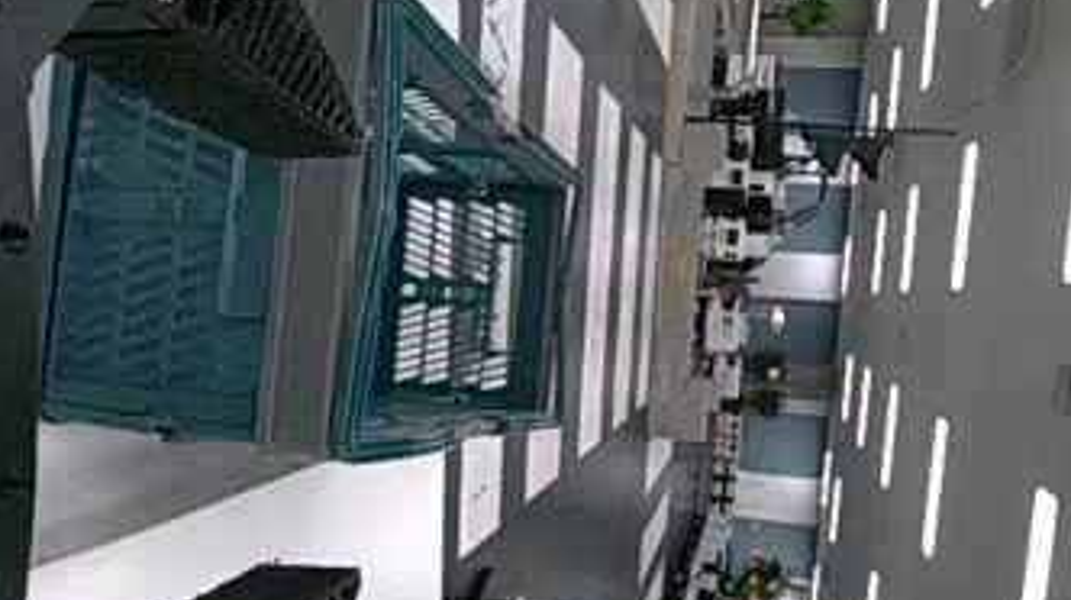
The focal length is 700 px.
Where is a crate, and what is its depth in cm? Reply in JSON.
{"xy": [172, 340], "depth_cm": 29.9}
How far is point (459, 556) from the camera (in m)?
2.648
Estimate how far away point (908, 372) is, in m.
7.812
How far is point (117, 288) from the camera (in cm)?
30.7
